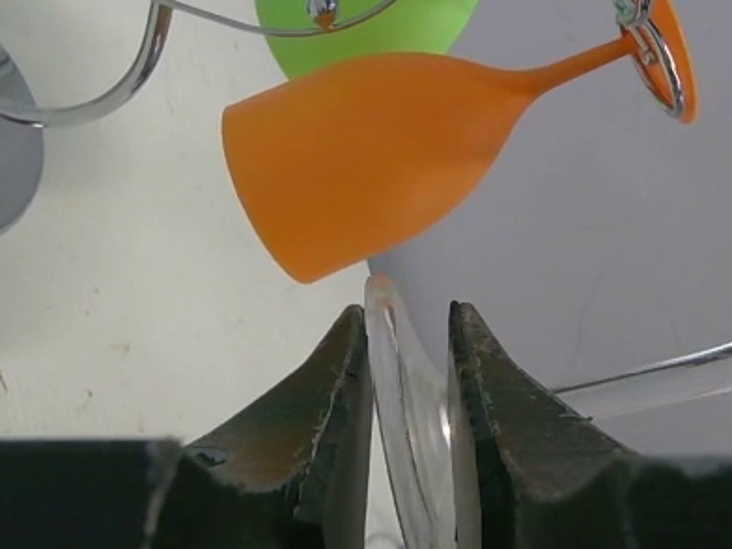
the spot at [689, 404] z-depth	0.701 meters.
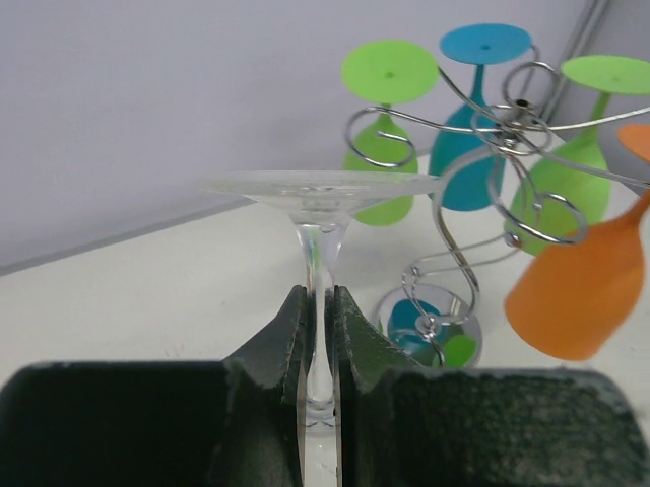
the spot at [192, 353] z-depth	0.514 meters.
